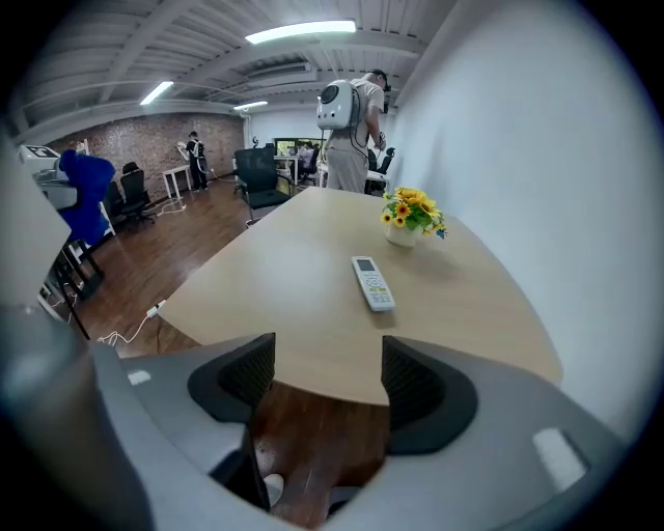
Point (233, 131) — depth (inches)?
154 inches.
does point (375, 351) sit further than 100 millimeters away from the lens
Yes.
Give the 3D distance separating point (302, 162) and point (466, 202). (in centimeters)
388 centimeters.
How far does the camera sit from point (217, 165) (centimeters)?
393 centimeters.
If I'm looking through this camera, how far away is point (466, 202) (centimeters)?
75 centimeters.
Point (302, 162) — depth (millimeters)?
3583 millimeters.
